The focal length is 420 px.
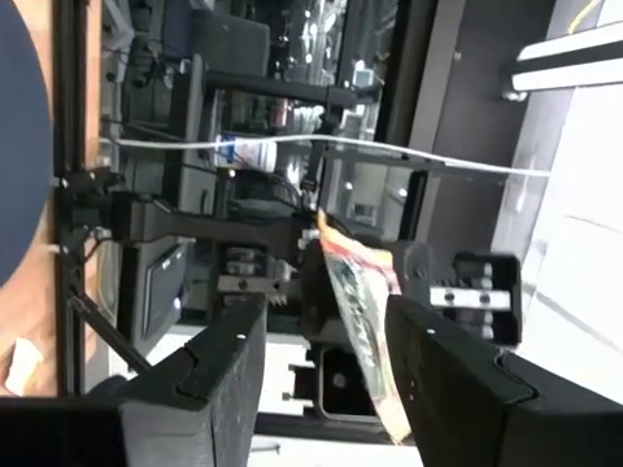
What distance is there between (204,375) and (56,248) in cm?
67.1

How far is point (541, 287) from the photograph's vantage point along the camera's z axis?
141.84 inches

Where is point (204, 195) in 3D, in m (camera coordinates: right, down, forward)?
(-0.287, -0.102, 1.105)

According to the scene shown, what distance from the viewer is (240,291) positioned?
264 millimetres

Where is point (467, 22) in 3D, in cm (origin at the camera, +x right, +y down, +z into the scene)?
(124.4, -169.0, 348.9)

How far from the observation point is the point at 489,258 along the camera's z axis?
25.8cm

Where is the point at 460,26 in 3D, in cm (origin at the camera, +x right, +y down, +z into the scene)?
(119.1, -167.3, 351.5)

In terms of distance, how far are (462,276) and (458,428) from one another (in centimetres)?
20.1

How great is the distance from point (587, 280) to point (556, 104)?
4.614 ft

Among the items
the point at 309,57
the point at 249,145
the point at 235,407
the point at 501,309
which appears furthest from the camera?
the point at 309,57

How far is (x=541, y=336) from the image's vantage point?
3564 mm

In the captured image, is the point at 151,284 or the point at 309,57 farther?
the point at 309,57

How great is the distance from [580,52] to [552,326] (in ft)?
6.96

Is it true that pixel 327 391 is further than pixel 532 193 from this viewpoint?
No

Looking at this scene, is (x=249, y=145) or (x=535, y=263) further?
(x=535, y=263)

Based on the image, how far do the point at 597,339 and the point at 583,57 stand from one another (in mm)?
1955

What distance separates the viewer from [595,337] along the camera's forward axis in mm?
3123

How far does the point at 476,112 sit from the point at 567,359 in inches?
82.12

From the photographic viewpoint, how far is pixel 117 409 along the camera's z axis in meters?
0.03

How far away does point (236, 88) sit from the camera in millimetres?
1046

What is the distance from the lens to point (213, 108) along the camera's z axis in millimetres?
1025

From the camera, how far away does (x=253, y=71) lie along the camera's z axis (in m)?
2.24

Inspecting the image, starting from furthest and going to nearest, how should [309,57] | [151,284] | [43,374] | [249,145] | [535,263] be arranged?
1. [535,263]
2. [309,57]
3. [249,145]
4. [151,284]
5. [43,374]
